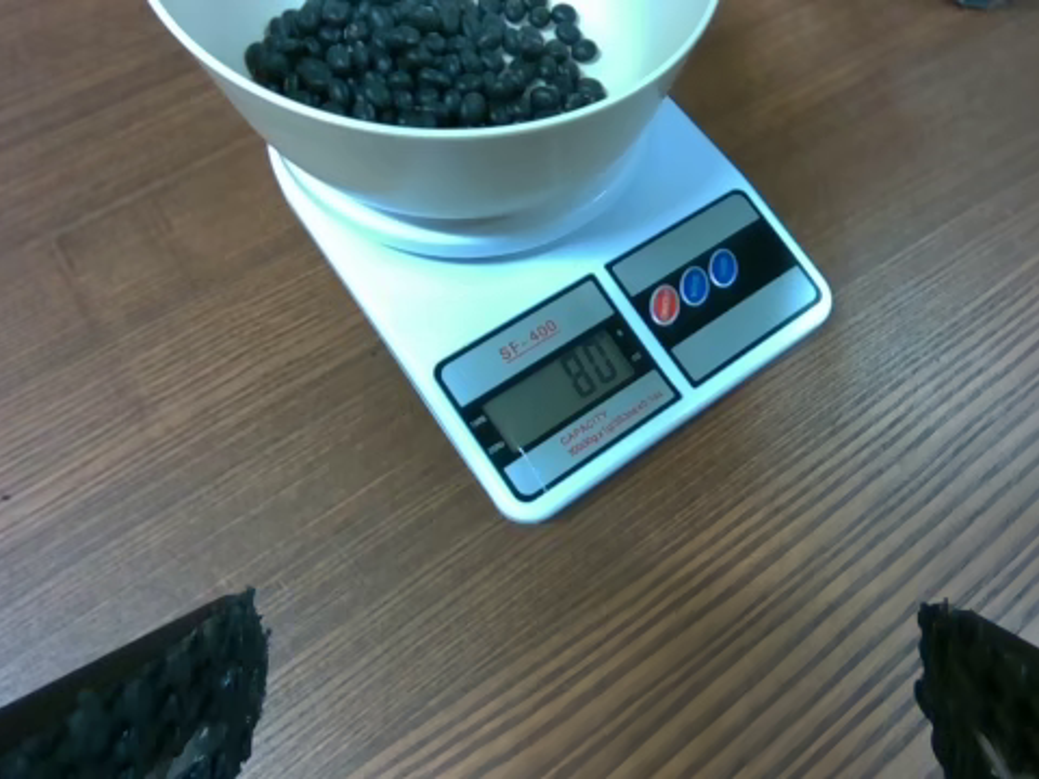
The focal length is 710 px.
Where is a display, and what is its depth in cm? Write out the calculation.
Position in the image: (570, 386)
Endpoints: (497, 429), (620, 351)
Apparent size = √((620 − 497)² + (429 − 351)²) = 146 px
Physical size ≈ 5.1 cm
Depth = focal length × physical size / apparent size = 710 × 5.1 / 146 = 24.8 cm
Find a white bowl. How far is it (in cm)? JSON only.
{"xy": [436, 174], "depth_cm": 18.6}
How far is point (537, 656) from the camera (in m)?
0.228
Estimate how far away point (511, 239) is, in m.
0.240
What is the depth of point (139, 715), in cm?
7.1
